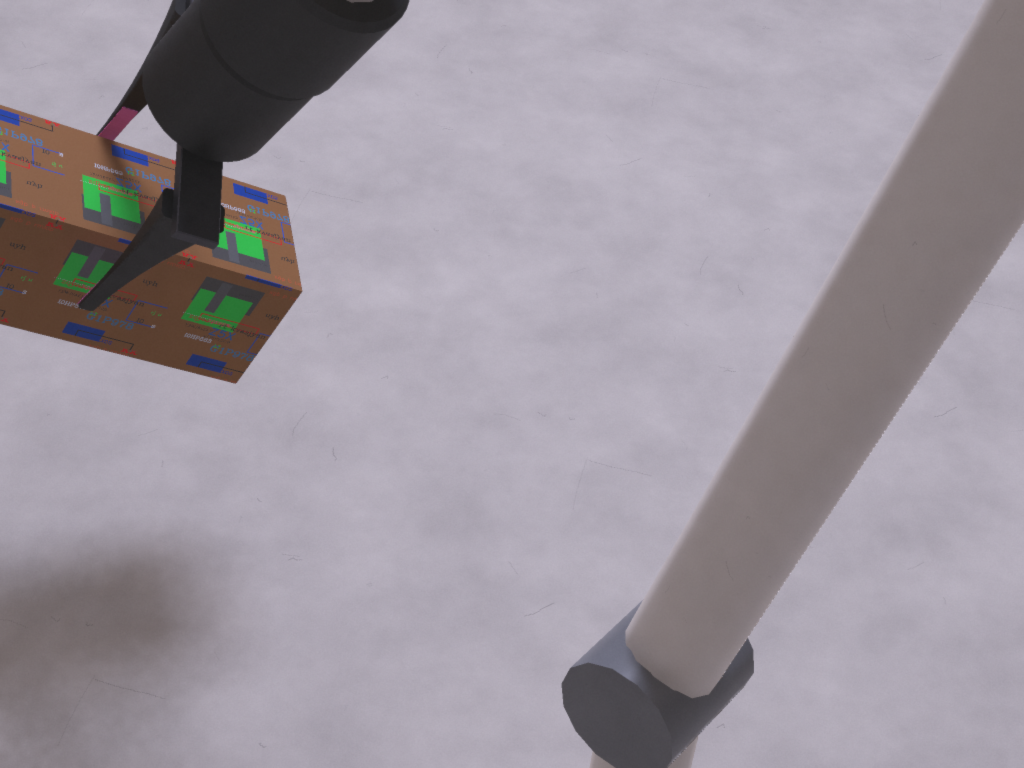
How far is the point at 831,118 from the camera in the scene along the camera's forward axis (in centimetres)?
144.7

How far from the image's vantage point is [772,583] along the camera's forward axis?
2.194ft

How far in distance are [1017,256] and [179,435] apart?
62.4 centimetres

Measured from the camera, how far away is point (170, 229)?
761 mm

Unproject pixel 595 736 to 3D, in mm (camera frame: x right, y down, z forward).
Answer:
(34, 146, 749)

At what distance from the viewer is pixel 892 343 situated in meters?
0.566

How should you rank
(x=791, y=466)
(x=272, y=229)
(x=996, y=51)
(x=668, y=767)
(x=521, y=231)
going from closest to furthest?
1. (x=996, y=51)
2. (x=791, y=466)
3. (x=668, y=767)
4. (x=272, y=229)
5. (x=521, y=231)

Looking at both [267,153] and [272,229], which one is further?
[267,153]

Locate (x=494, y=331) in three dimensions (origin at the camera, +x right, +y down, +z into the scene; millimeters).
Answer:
(-12, -35, 1205)

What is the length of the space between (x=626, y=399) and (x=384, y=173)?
29.1 centimetres

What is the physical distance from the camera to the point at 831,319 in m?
0.577

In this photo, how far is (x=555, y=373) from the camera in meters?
1.177

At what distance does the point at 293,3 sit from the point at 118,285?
0.660 feet

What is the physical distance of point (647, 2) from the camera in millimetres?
1566

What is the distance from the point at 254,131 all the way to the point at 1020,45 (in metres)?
0.355

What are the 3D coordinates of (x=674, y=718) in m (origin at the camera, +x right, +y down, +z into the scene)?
(0.064, 0.133, 0.718)

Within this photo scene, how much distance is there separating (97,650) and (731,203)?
23.73 inches

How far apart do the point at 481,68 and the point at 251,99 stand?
753 millimetres

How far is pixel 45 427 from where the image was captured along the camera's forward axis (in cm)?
109.8

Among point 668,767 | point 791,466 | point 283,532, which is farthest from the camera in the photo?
point 283,532

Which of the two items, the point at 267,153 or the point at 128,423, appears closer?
the point at 128,423

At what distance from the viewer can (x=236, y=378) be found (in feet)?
3.029

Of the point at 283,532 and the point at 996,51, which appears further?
the point at 283,532
